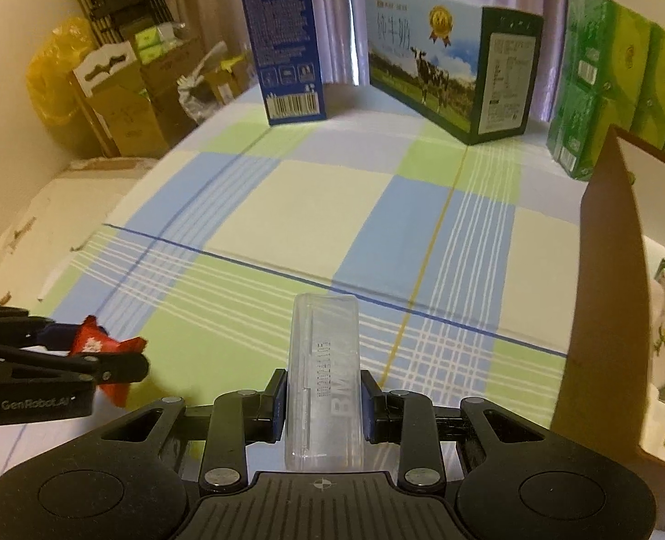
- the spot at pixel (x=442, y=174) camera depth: 38.2 centimetres
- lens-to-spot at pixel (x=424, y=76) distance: 43.2 centimetres
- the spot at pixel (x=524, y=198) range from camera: 34.8 centimetres
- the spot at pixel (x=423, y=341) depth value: 25.1 centimetres
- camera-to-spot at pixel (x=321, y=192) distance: 37.6 centimetres
